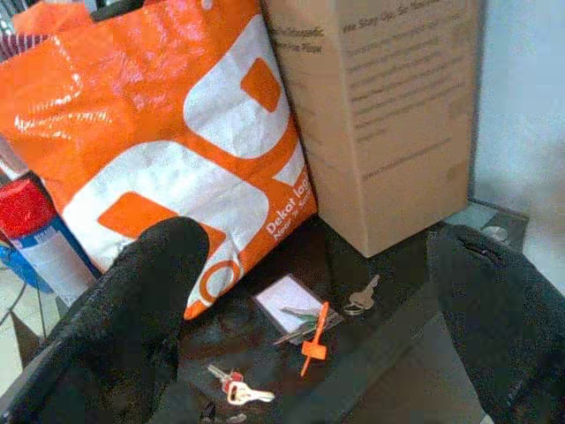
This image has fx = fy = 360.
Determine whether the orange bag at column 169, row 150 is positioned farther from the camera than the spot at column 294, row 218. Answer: no
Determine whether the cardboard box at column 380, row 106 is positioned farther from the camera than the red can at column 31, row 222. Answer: no
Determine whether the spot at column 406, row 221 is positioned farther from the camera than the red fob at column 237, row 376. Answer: yes
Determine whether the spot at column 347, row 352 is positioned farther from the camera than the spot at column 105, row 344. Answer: yes
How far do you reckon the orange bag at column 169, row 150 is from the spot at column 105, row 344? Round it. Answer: 33 centimeters
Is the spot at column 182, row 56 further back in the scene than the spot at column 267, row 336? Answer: no
